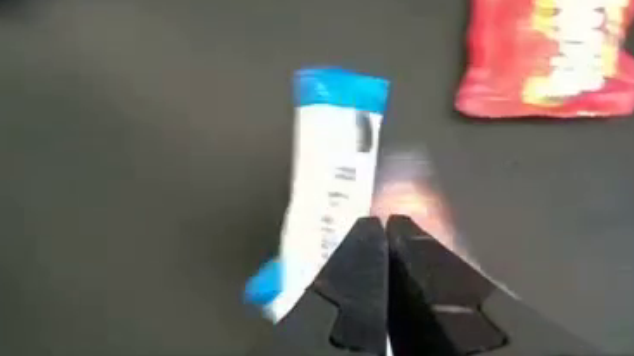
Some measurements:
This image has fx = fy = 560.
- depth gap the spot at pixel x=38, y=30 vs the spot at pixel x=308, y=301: 5.3 in.
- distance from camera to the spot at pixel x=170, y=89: 8.1 in.
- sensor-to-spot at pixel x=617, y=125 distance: 8.2 in.
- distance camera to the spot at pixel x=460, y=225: 8.1 in.
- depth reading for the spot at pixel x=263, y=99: 8.1 in.
